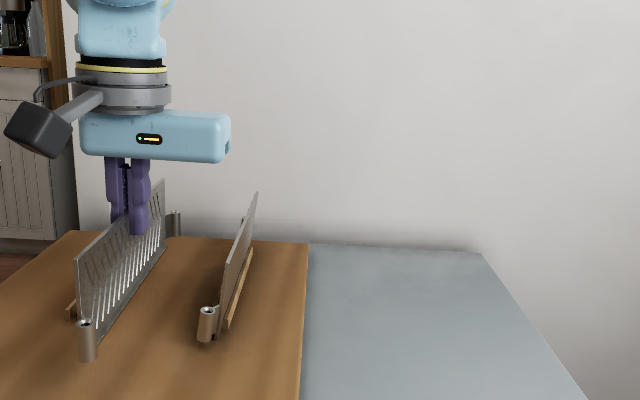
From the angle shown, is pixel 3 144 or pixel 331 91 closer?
pixel 331 91

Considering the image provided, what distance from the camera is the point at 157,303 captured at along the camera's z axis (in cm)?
48.0

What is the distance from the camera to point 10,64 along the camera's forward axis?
2.174 metres

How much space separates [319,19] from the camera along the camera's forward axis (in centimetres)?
60.9

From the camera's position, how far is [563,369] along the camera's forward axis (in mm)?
439

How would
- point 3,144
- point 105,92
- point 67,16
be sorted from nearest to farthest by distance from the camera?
point 105,92 < point 67,16 < point 3,144

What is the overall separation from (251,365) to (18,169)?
2324 mm

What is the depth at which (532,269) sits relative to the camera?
70.2cm

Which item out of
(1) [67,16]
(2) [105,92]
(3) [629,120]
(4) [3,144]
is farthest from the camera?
(4) [3,144]

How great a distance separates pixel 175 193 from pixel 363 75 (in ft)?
0.912

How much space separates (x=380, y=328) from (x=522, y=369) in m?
0.124

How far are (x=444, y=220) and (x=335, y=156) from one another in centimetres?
16.5

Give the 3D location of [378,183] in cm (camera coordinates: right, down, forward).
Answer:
(7.4, -2.1, 66.7)

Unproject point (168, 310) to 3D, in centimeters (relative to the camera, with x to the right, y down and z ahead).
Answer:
(-13.5, 9.8, 46.9)

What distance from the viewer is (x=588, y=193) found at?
67.0 cm

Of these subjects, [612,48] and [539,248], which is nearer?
[612,48]

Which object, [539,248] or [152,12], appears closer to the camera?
[152,12]

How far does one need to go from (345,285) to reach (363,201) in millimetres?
145

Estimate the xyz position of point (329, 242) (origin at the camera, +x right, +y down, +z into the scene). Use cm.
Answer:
(1.2, 5.6, 69.1)

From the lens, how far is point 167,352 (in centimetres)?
40.9

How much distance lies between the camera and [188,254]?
58.7cm

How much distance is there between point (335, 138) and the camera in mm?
650

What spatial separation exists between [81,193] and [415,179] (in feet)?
1.376
